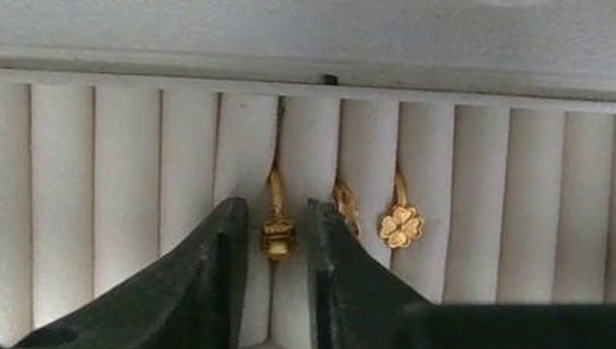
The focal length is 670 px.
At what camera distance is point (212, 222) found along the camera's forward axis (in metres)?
0.134

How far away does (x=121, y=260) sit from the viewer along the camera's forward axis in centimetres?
14.8

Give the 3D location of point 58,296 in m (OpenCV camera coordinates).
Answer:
(-0.055, 0.027, 0.146)

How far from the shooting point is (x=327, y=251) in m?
0.113

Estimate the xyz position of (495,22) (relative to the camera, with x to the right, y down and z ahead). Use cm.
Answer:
(3.8, -3.1, 13.5)

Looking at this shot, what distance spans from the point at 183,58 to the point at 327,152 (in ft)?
0.126

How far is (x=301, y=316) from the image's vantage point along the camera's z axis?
15.4 centimetres

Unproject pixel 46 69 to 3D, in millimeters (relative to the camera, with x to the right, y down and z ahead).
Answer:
(-54, -22, 136)

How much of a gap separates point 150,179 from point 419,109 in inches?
2.45

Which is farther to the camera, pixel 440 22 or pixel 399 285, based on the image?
pixel 440 22

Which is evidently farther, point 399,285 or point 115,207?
point 115,207

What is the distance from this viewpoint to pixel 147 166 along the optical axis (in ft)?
0.478

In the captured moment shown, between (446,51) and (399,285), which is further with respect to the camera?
(446,51)

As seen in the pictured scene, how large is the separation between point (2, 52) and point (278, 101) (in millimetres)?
58

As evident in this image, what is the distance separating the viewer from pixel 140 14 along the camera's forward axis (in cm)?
12.5

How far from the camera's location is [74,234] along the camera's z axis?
14.6cm

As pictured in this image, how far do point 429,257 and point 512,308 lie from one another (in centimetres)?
12.3

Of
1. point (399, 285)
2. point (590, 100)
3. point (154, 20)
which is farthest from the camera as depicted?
point (590, 100)

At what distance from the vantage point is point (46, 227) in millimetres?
145

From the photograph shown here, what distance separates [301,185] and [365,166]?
15mm

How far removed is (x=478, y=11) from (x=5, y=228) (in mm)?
110

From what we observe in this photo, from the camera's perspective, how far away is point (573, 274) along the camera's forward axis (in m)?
0.162

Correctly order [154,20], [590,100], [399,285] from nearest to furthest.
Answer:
[399,285] < [154,20] < [590,100]
